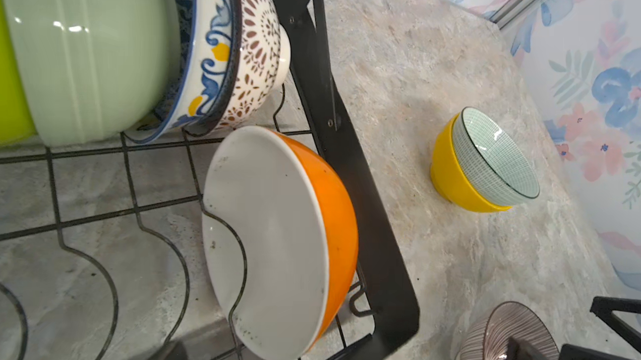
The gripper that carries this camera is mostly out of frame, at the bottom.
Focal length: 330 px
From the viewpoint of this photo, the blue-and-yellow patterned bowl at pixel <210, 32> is 161 mm away.
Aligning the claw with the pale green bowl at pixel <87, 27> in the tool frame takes 103 mm left and 74 mm up.
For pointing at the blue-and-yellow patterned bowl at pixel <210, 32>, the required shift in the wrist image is up.
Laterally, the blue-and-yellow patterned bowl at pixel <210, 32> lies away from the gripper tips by 67 mm left.
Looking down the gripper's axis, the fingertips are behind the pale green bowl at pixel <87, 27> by 77 mm.
